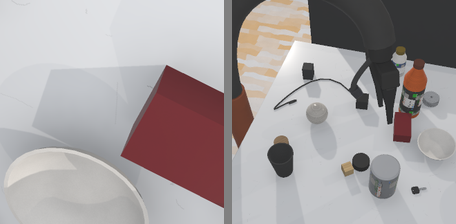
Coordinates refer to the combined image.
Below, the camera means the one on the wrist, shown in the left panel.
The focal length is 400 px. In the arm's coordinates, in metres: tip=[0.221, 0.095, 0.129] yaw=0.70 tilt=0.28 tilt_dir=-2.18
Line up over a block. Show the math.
Block: pixel (208, 141)
Going straight down, the gripper lands at: (174, 5)
Offset right in the picture: about 0.031 m
Offset up in the picture: about -0.060 m
Picture right, in the arm's axes = (cos(yaw), sin(yaw)) = (cos(0.70), sin(0.70)) = (0.765, 0.644)
Picture up, in the arm's axes = (-sin(yaw), cos(yaw)) = (-0.644, 0.765)
Move = offset right * picture right + offset up * picture up = 0.031 * (0.765, 0.644) + (-0.060) * (-0.644, 0.765) = (0.062, -0.026) m
Goal = tip + move = (0.221, 0.095) + (0.062, -0.026) = (0.283, 0.069) m
Distance to move = sqrt(0.062^2 + (-0.026)^2) = 0.067 m
Already lined up (within 0.02 m)? 0.067 >= 0.02, so no
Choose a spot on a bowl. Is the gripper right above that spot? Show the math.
Bowl: pixel (71, 189)
Going straight down, the gripper lands at: (174, 5)
Offset right in the picture: about -0.059 m
Offset up in the picture: about -0.151 m
Picture right, in the arm's axes = (cos(yaw), sin(yaw)) = (cos(0.70), sin(0.70)) = (0.765, 0.644)
Picture up, in the arm's axes = (-sin(yaw), cos(yaw)) = (-0.644, 0.765)
Move = offset right * picture right + offset up * picture up = -0.059 * (0.765, 0.644) + (-0.151) * (-0.644, 0.765) = (0.052, -0.154) m
Goal = tip + move = (0.221, 0.095) + (0.052, -0.154) = (0.273, -0.059) m
Distance to move = sqrt(0.052^2 + (-0.154)^2) = 0.163 m
Lined up (within 0.02 m)? 0.163 >= 0.02, so no
